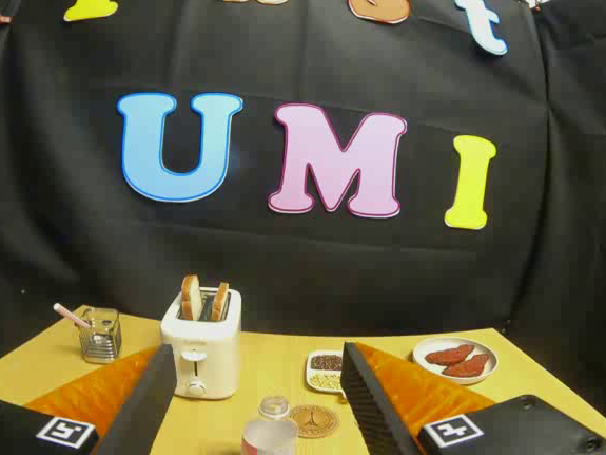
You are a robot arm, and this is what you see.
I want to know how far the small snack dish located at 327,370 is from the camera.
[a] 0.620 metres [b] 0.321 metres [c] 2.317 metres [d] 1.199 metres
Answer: a
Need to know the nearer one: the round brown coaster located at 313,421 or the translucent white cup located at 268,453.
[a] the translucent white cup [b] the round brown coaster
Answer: a
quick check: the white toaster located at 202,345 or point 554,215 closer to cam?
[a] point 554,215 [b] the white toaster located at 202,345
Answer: b
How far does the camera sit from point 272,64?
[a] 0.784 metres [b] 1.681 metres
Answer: a
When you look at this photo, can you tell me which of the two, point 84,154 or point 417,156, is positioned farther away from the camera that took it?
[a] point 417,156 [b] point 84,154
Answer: a
